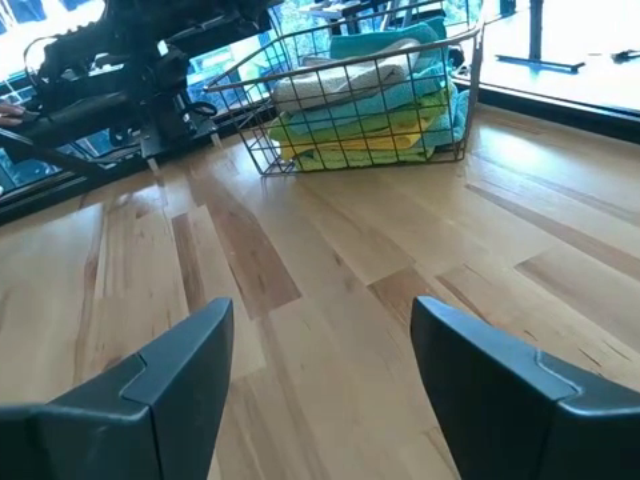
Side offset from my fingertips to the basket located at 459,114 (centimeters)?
17.1 cm to the right
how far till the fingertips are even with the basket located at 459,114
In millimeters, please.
385 mm
